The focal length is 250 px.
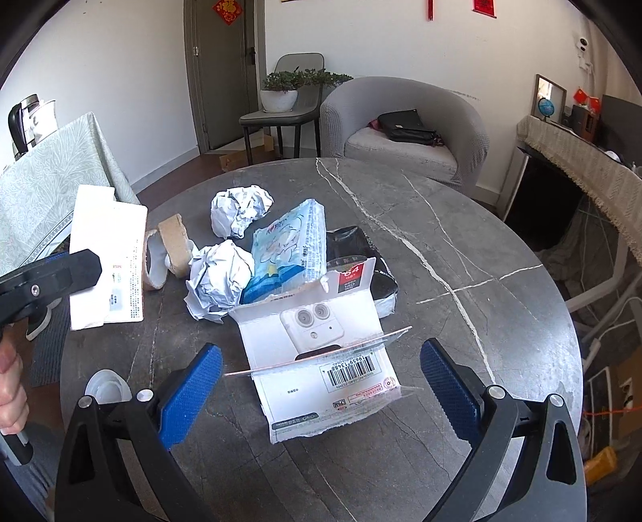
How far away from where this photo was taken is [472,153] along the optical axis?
2.442ft

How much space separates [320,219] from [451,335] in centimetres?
11.7

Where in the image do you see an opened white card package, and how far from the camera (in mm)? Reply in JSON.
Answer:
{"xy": [325, 361], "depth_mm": 123}

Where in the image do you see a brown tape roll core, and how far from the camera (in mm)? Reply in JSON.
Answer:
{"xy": [173, 245], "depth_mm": 162}

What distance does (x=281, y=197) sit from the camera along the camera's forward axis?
265 mm

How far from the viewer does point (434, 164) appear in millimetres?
846

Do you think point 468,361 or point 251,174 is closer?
point 468,361

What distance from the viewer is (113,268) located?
0.107 metres

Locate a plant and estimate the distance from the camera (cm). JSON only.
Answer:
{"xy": [285, 92], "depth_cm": 109.3}

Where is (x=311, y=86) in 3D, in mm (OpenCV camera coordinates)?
(-57, -1137, 1207)

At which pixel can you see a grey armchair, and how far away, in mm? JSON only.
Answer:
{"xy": [396, 154], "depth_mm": 877}

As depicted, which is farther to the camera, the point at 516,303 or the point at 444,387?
the point at 516,303

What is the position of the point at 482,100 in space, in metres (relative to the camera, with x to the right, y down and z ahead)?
(0.952, -0.994, 0.944)

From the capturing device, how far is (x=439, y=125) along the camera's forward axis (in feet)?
3.276

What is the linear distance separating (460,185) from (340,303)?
3.229 ft

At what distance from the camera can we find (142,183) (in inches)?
62.45

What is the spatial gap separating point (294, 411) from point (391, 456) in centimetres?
5.6

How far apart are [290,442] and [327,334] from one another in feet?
0.202

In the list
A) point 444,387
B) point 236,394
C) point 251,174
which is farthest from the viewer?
point 251,174

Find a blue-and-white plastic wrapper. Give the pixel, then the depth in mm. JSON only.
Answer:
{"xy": [293, 245], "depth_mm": 147}

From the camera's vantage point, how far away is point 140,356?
12.8 cm

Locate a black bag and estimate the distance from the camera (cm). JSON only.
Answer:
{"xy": [357, 249], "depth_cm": 17.0}

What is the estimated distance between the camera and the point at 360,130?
3.511 ft
